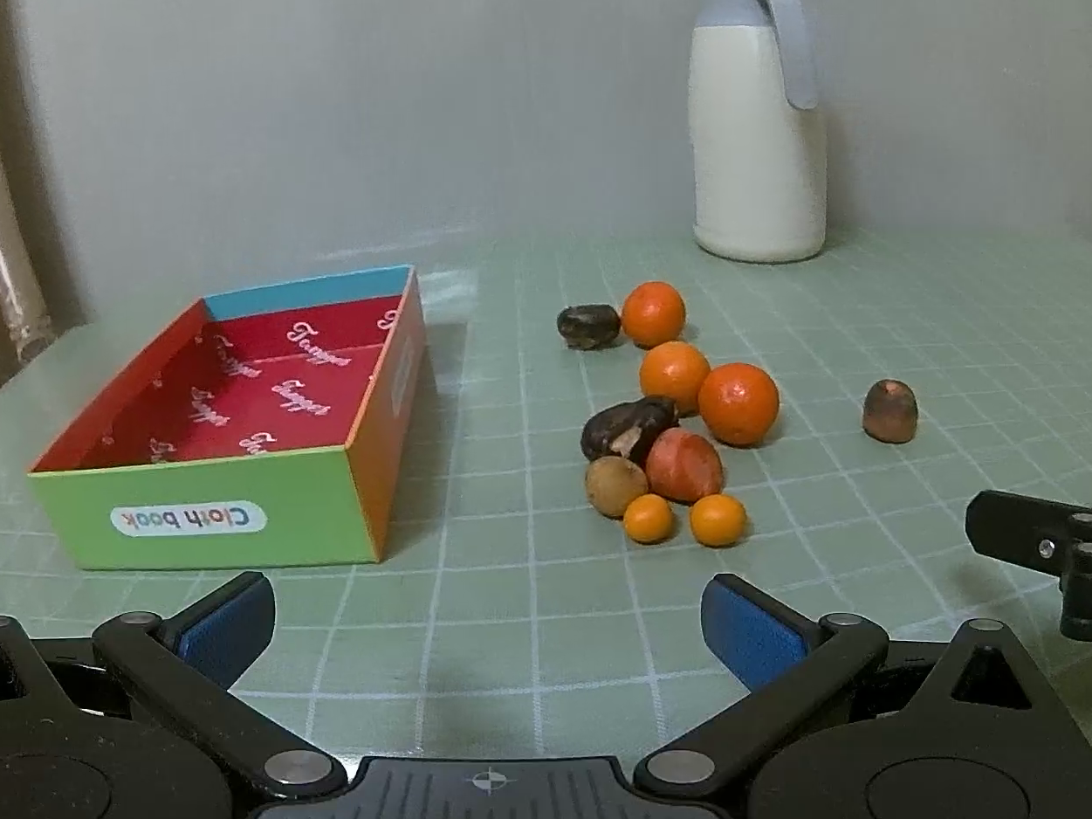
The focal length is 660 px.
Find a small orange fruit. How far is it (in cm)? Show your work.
Location: (653, 313)
Edge pixels: (621, 325), (683, 301)
Size in pixels = √((683 − 621)² + (325 − 301)²) = 66 px
Actual size ≈ 4.2 cm
Depth = focal length × actual size / size in pixels = 660 × 4.2 / 66 = 42.0 cm
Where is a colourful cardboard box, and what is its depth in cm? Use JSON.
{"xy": [284, 380], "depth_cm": 42.9}
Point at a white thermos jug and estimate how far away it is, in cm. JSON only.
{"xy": [754, 99], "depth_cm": 44.5}
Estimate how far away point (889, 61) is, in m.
0.516
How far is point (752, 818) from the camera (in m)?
0.051
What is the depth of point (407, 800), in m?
0.057
